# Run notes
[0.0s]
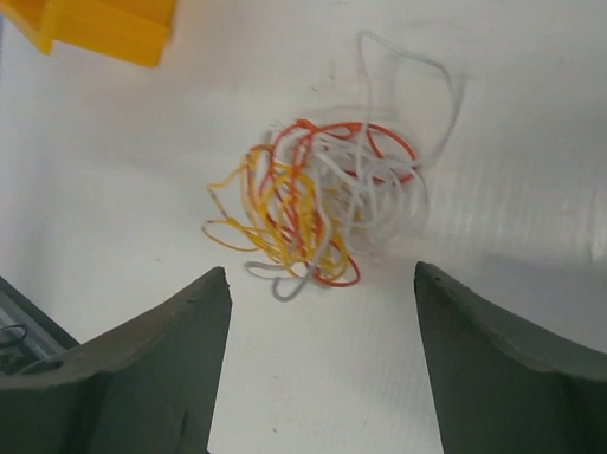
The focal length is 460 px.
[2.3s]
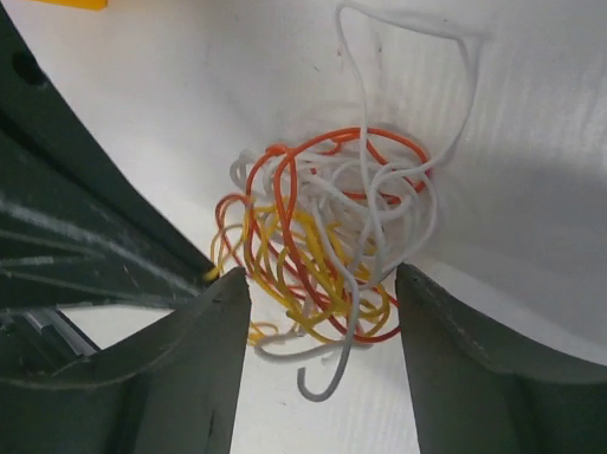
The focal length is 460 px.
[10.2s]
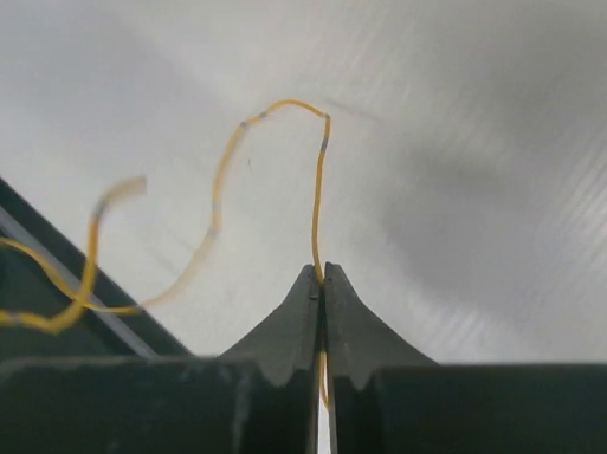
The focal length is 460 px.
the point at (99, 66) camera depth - 9.2 inches
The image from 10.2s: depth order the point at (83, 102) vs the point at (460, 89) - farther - the point at (83, 102)
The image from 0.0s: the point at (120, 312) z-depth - 14.9 inches
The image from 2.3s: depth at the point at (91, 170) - 4.8 inches
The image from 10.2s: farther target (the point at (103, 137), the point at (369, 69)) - the point at (103, 137)
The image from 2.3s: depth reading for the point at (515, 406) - 2.3 inches
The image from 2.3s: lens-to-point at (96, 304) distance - 5.6 inches
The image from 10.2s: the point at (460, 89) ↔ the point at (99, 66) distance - 7.0 inches
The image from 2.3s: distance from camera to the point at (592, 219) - 4.7 inches
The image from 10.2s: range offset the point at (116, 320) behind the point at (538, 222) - 4.1 inches
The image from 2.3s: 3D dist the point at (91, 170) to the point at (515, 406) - 4.4 inches
